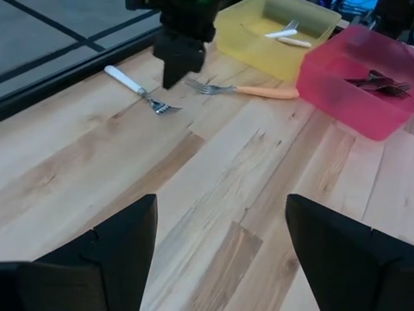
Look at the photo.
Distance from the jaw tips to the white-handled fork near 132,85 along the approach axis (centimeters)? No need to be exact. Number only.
36
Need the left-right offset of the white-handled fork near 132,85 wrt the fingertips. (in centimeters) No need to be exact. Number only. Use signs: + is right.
-11
